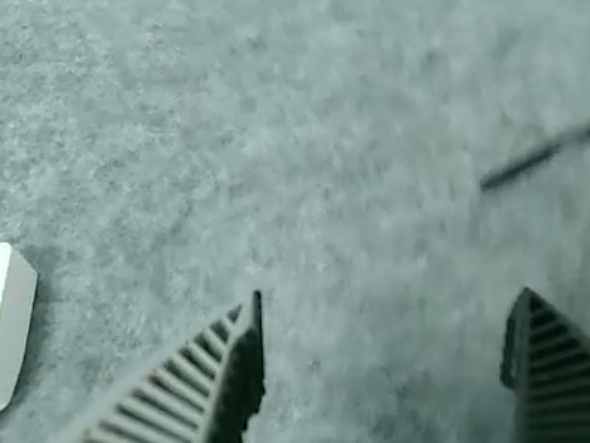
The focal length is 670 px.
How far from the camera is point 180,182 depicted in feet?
0.783

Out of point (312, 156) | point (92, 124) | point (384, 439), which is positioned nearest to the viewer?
point (384, 439)

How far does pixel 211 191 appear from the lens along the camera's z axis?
0.767 feet

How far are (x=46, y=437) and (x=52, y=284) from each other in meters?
0.050

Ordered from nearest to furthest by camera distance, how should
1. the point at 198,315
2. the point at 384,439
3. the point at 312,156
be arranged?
the point at 384,439 → the point at 198,315 → the point at 312,156

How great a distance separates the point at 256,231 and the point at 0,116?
0.411 feet

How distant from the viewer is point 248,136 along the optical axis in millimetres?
243

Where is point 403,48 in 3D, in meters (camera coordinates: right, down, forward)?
(0.041, -0.066, 0.251)

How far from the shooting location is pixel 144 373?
0.102 meters

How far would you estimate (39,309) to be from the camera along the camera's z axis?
0.222 meters

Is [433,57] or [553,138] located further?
[433,57]

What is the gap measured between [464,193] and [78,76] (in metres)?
0.165

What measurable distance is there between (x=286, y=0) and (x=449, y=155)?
105mm

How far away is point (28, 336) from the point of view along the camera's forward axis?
0.218m

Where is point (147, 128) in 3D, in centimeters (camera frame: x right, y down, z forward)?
(-5.5, -3.5, 25.5)

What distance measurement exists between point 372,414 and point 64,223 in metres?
0.126

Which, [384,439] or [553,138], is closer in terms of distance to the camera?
[384,439]

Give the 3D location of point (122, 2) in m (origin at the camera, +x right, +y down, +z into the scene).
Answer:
(-0.076, -0.097, 0.298)

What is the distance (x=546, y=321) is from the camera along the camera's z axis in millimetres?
114

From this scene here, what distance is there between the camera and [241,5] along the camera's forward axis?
28.2 cm

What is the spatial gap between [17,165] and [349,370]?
0.496ft

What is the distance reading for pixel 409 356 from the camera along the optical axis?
190 millimetres
